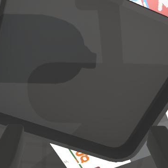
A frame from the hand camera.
farthest of pixel [115, 149] and the tray at [83, 72] = Pixel [115, 149].
farthest of pixel [149, 99] and pixel [137, 8] = Pixel [149, 99].
farthest of pixel [62, 85] and pixel [26, 152] = Pixel [26, 152].
range to pixel [28, 70] = 8.7 inches.
pixel [13, 94] depth value = 9.1 inches.
